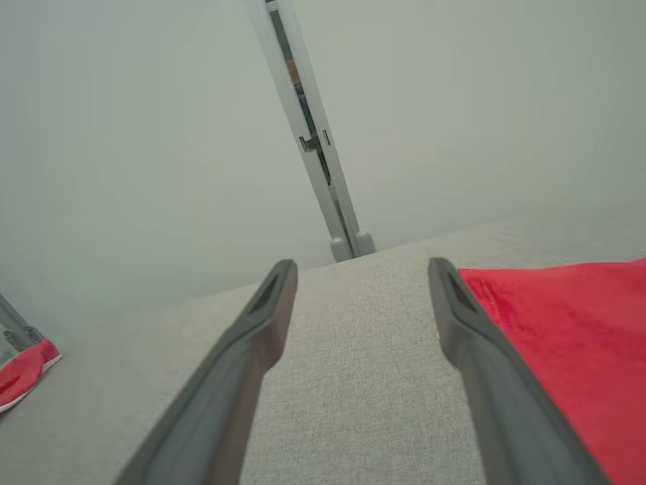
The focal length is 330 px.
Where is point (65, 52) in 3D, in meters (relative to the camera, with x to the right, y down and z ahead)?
(-0.533, -0.394, 0.700)

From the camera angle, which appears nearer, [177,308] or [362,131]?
[177,308]

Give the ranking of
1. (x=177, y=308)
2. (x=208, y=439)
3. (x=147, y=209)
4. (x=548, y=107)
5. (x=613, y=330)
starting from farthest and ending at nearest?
(x=147, y=209) → (x=548, y=107) → (x=177, y=308) → (x=613, y=330) → (x=208, y=439)

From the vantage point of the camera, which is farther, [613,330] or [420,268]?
[420,268]

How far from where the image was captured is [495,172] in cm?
73.9

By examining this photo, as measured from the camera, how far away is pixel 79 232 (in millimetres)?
887

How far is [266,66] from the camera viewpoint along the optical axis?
0.689 meters

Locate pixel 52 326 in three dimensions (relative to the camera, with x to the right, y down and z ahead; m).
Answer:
(-0.815, 0.254, 1.041)

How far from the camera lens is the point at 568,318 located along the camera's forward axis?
0.229m

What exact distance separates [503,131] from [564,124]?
0.133 metres

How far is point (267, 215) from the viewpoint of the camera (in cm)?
84.0

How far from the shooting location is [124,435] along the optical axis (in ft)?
1.039

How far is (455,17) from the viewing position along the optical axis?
609 mm

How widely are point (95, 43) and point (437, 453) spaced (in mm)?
904

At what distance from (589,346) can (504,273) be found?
82 mm

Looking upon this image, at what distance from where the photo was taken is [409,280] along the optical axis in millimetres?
386

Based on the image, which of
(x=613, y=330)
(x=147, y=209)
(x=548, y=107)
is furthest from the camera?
(x=147, y=209)

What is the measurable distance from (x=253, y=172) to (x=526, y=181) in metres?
0.641

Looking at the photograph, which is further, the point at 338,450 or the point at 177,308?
the point at 177,308

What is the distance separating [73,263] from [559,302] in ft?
3.596

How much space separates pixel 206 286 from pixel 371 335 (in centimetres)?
72.1

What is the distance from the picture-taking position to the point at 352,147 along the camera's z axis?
746mm

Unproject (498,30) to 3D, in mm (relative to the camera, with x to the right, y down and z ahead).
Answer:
(340, -413, 610)
